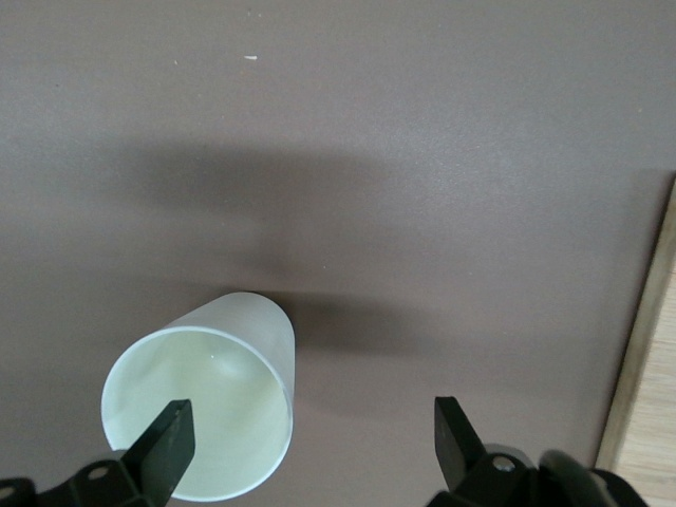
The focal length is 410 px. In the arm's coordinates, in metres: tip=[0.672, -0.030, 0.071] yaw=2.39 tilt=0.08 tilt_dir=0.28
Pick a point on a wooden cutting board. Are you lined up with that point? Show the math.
Wooden cutting board: pixel (644, 370)
Going straight down, the gripper lands at: (325, 336)
Offset right in the image ≈ 0.173 m
Offset up in the image ≈ -0.015 m
Image right, in the arm's axes = (cos(yaw), sin(yaw)) = (cos(2.39), sin(2.39)) = (-0.731, 0.683)
Image up, in the arm's axes = (-sin(yaw), cos(yaw)) = (-0.683, -0.731)
Move = offset right * image right + offset up * image up = 0.173 * (-0.731, 0.683) + (-0.015) * (-0.683, -0.731) = (-0.116, 0.129) m
Target = tip + move = (0.672, -0.030) + (-0.116, 0.129) = (0.556, 0.099) m
Distance to move = sqrt((-0.116)^2 + 0.129^2) = 0.173 m
Lined up (within 0.02 m)? 0.173 >= 0.02, so no
